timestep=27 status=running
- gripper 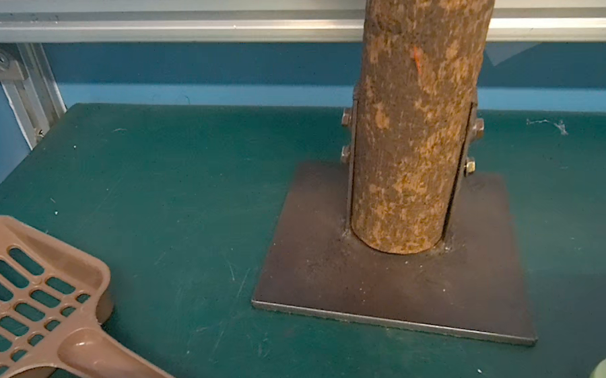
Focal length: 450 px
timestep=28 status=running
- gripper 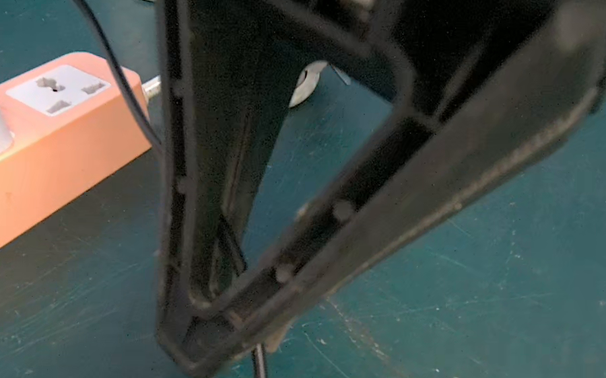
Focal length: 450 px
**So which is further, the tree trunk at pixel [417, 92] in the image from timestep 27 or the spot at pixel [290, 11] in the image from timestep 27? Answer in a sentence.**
Looking at the tree trunk at pixel [417, 92] in the image from timestep 27 and the spot at pixel [290, 11] in the image from timestep 27, the one further back is the spot at pixel [290, 11] in the image from timestep 27.

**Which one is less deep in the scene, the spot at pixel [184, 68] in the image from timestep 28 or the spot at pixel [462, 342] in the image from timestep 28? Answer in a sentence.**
From the camera's viewpoint, the closer of the spot at pixel [184, 68] in the image from timestep 28 and the spot at pixel [462, 342] in the image from timestep 28 is the spot at pixel [184, 68] in the image from timestep 28.

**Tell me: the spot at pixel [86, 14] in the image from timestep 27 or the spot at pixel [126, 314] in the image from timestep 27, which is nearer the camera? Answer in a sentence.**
In the depth comparison of the spot at pixel [86, 14] in the image from timestep 27 and the spot at pixel [126, 314] in the image from timestep 27, the closer one is the spot at pixel [126, 314] in the image from timestep 27.

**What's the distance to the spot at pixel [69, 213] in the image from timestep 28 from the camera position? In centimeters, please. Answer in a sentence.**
The photo places the spot at pixel [69, 213] in the image from timestep 28 at a depth of 18.8 centimeters.

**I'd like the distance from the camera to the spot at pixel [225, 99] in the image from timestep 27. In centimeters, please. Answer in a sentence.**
The distance from the camera to the spot at pixel [225, 99] in the image from timestep 27 is 43.5 centimeters.

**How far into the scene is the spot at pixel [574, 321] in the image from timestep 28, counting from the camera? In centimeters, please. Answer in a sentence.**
The distance from the camera to the spot at pixel [574, 321] in the image from timestep 28 is 16.4 centimeters.

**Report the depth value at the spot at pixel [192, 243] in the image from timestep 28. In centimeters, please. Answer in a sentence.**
The estimated depth of the spot at pixel [192, 243] in the image from timestep 28 from the camera is 8.7 centimeters.

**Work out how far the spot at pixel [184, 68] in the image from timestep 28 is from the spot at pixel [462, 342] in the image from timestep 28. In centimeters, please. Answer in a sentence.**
As the crow flies, the spot at pixel [184, 68] in the image from timestep 28 to the spot at pixel [462, 342] in the image from timestep 28 is 13.0 centimeters.

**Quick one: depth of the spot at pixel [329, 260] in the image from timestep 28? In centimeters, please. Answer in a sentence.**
The spot at pixel [329, 260] in the image from timestep 28 sits 6.7 centimeters from the camera.

